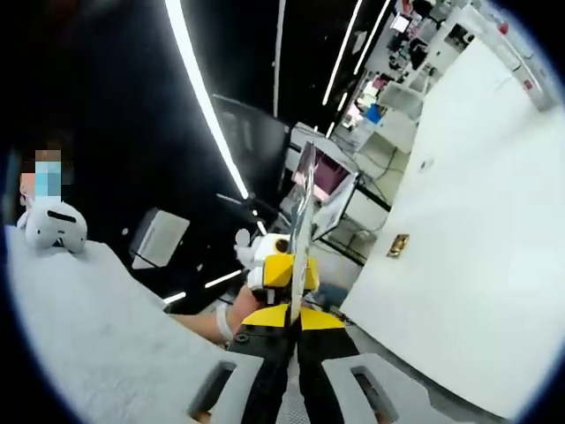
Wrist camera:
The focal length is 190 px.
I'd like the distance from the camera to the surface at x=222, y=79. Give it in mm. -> 1928 mm
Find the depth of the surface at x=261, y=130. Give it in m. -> 0.637 m
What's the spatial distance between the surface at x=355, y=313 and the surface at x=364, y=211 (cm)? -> 171.7 cm
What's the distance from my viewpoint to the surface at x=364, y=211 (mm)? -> 1939 mm
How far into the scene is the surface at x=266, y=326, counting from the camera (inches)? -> 3.3 in
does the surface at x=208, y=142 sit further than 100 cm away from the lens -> yes
